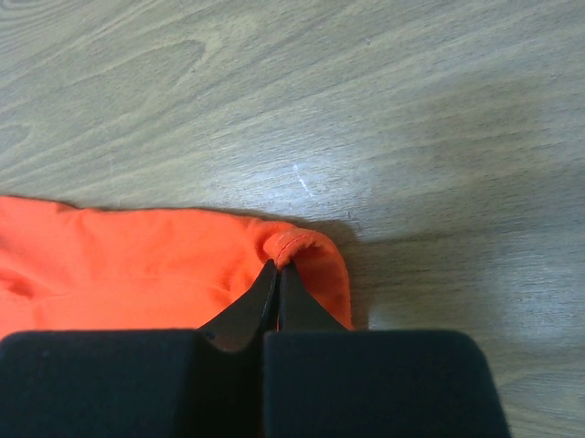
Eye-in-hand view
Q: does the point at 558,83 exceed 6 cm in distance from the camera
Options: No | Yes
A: Yes
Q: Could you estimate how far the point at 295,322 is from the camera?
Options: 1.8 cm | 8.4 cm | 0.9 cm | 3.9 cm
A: 8.4 cm
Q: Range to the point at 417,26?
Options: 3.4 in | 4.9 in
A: 4.9 in
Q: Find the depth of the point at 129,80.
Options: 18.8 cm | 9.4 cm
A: 18.8 cm
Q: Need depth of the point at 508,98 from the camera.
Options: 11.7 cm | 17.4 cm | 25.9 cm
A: 11.7 cm
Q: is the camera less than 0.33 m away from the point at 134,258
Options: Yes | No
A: Yes
